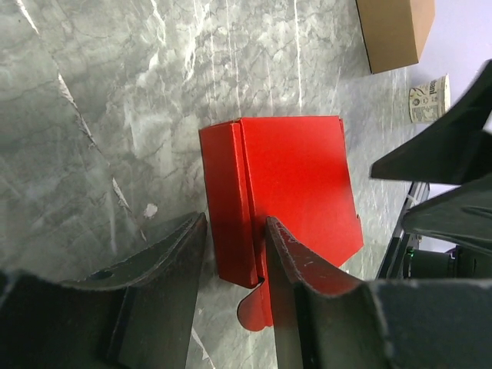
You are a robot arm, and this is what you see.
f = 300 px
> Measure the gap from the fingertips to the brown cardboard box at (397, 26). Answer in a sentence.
From the end effector fingertips to the brown cardboard box it is 307 mm.
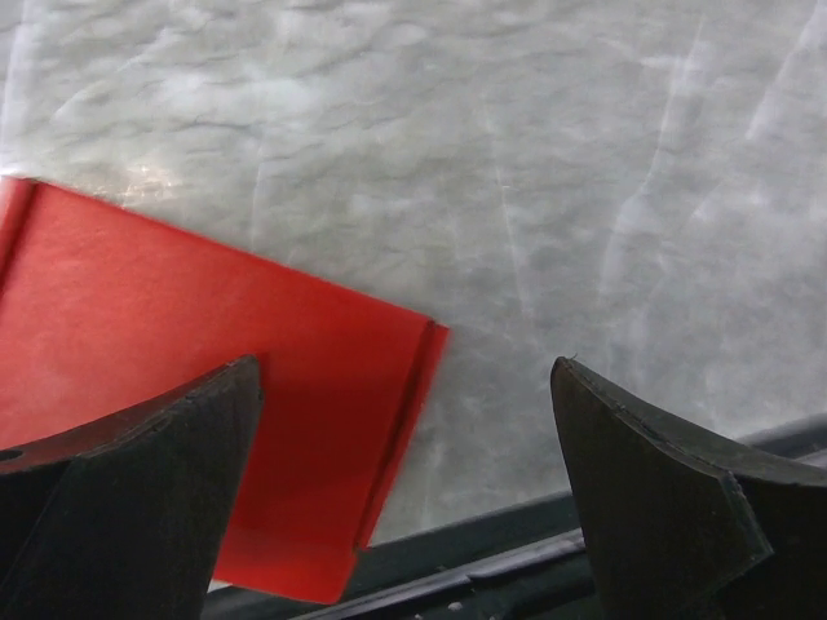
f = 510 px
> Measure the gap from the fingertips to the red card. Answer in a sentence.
From the end effector fingertips to the red card it is 83 mm.
